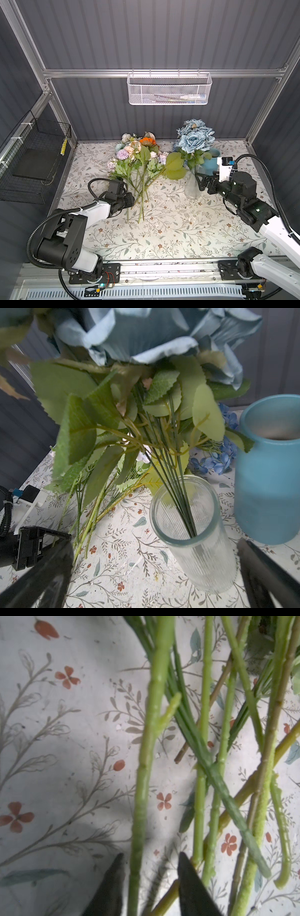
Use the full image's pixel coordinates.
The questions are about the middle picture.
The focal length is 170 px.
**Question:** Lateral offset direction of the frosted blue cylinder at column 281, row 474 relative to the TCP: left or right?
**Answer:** right

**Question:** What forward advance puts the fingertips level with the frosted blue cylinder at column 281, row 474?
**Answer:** 7.5 centimetres

